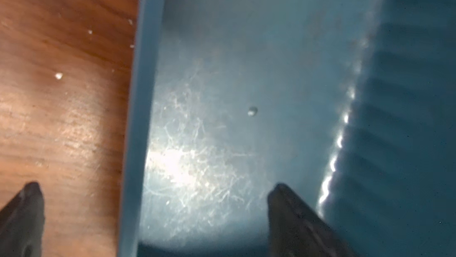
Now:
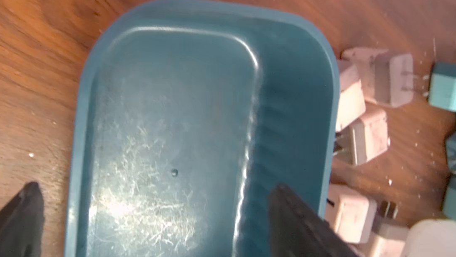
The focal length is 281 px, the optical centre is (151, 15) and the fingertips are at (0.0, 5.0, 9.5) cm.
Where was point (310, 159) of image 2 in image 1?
out of view
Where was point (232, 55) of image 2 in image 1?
out of view
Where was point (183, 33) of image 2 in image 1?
out of view
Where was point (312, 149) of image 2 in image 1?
out of view
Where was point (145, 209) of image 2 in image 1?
[212, 156]
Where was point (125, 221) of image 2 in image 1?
[185, 170]
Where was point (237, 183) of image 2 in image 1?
[333, 129]
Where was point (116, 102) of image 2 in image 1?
[178, 6]
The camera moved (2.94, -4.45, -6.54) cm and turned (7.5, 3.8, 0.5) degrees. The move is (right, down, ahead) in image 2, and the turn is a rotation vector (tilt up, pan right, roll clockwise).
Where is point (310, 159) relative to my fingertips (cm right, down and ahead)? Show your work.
In image 1: out of view, so can't triangulate
Estimated depth ~ 18.9 cm
Right of the camera ~ 10.7 cm
Down from the camera ~ 9.1 cm
From the fingertips = (right, down, depth) - fingertips = (10.7, 9.1, 18.9) - (0.0, 5.0, 9.5) = (10.7, 4.1, 9.4) cm
Is that point where the fingertips would close? no
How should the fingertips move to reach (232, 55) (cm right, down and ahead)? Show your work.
In image 1: out of view, so can't triangulate
Estimated depth ~ 22.9 cm
Right of the camera ~ 6.6 cm
Down from the camera ~ 3.1 cm
From the fingertips = (right, down, depth) - fingertips = (6.6, 3.1, 22.9) - (0.0, 5.0, 9.5) = (6.6, -1.9, 13.4) cm
Is that point where the fingertips would close? no
